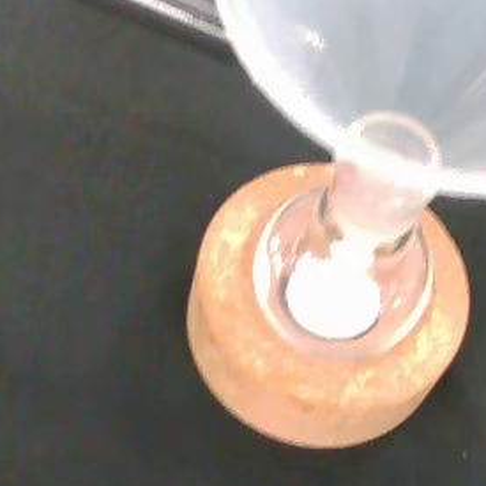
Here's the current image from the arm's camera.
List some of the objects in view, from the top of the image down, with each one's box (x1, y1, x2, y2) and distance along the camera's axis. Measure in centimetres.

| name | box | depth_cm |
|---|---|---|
| clear glass tube | [253, 113, 440, 361] | 28.8 |
| round cork stand | [187, 164, 470, 449] | 28.7 |

